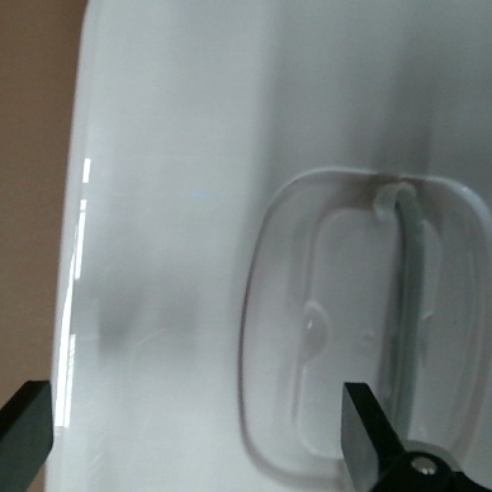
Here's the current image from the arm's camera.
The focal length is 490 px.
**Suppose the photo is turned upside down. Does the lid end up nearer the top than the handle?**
no

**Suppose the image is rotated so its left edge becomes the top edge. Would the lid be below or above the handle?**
above

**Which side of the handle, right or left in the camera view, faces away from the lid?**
right

